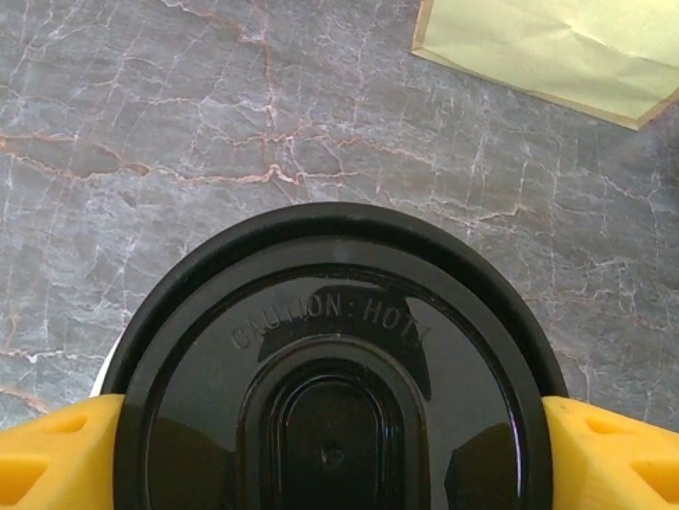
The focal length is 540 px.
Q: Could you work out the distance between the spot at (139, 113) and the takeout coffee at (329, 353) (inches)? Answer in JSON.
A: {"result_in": 7.6}
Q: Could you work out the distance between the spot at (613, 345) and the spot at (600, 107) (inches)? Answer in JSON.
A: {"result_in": 4.0}
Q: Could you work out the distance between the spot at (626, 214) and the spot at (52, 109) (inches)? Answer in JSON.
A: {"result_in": 10.1}
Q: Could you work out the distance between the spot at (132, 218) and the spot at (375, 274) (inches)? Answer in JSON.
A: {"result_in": 6.6}
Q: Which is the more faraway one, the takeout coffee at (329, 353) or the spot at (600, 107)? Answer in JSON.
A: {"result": "spot at (600, 107)"}
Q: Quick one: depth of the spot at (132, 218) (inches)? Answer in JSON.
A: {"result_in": 9.0}
